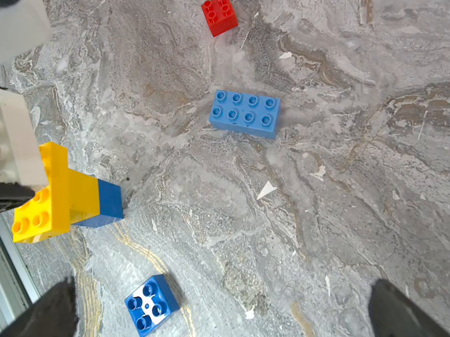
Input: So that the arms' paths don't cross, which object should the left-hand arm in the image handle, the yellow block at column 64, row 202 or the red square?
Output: The yellow block
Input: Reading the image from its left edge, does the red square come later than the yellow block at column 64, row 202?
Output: Yes
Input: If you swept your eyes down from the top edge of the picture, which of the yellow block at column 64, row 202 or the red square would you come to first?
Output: The red square
